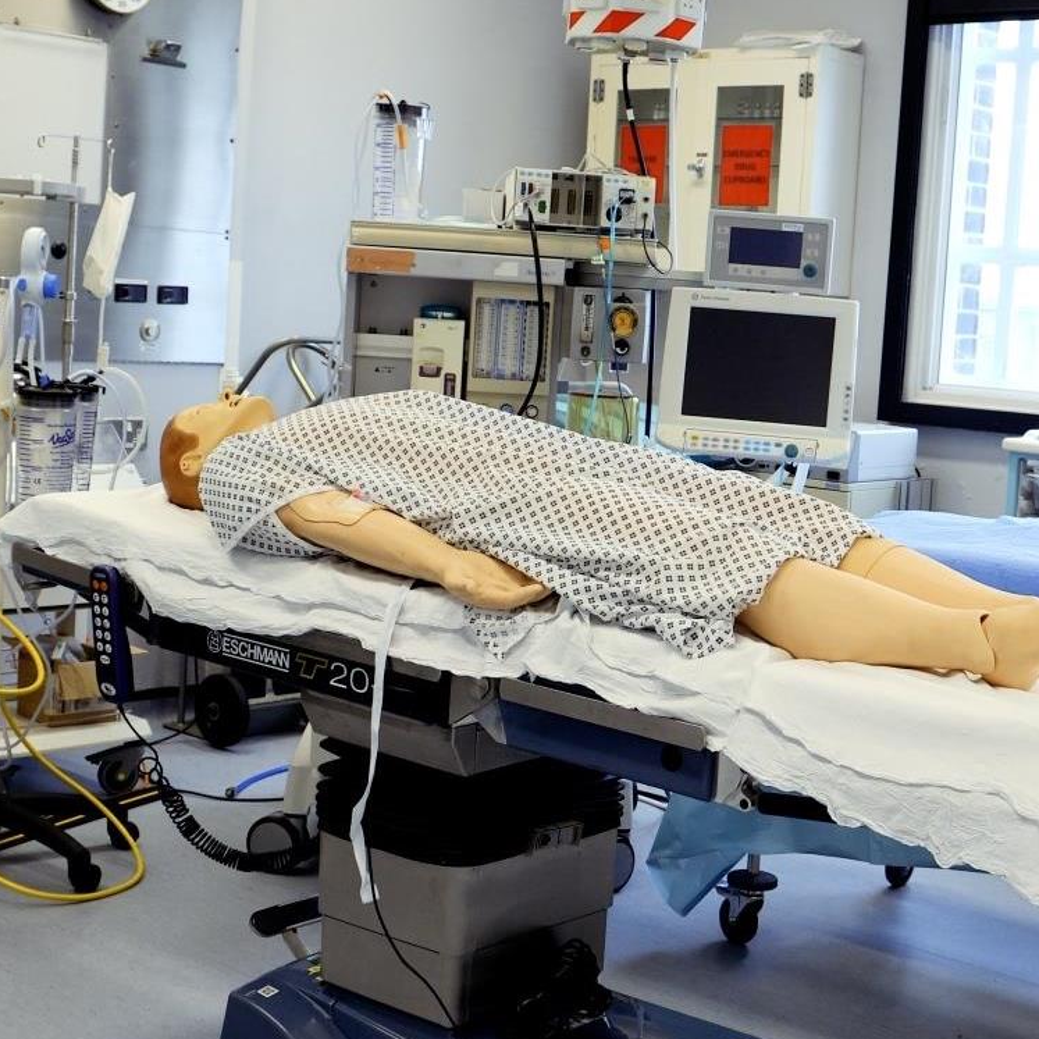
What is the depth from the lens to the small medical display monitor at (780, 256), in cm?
405.1
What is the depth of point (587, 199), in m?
3.63
